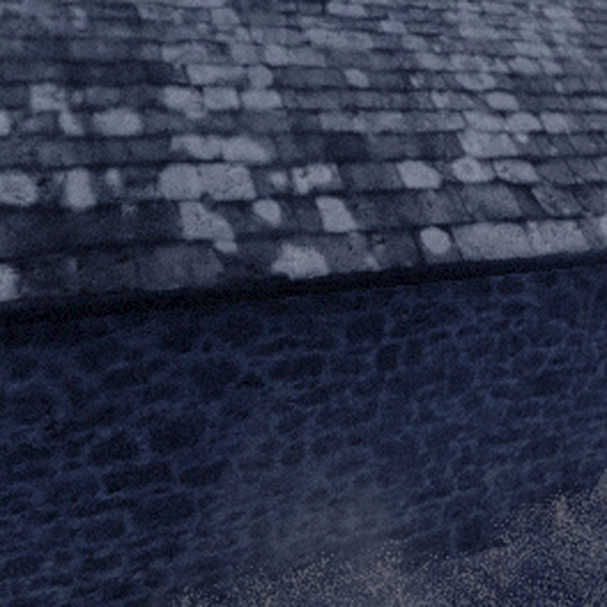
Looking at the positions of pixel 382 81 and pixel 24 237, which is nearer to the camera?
pixel 24 237

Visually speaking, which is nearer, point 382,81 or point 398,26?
point 382,81

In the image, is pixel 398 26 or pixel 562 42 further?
pixel 562 42

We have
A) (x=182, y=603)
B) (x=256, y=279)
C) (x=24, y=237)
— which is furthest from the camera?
(x=182, y=603)

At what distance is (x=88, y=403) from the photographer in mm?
4893

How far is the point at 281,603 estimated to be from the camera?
6123 millimetres

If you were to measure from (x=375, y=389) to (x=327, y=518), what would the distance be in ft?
3.67

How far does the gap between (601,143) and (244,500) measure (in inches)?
178

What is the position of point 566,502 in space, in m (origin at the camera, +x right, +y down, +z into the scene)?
(2.37, 1.73, 7.42)

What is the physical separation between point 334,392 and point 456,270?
130 cm

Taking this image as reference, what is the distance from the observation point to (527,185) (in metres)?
6.34

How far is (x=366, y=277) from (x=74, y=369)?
208 centimetres

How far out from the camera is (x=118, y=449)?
5.13 m

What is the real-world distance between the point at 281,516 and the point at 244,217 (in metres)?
2.40

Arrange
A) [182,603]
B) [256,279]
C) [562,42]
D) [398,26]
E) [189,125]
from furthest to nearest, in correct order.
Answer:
[562,42]
[398,26]
[182,603]
[189,125]
[256,279]

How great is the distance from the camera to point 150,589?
5.72 m

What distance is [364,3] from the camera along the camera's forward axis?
6582mm

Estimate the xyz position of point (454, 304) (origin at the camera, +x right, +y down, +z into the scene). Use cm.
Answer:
(117, -4, 604)

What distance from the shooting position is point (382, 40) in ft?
21.2

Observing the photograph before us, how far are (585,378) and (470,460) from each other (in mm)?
1336

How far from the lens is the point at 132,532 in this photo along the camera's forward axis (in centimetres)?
545

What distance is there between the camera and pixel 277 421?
18.6 feet

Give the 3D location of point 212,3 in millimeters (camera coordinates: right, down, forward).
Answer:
(-766, -2537, 5835)
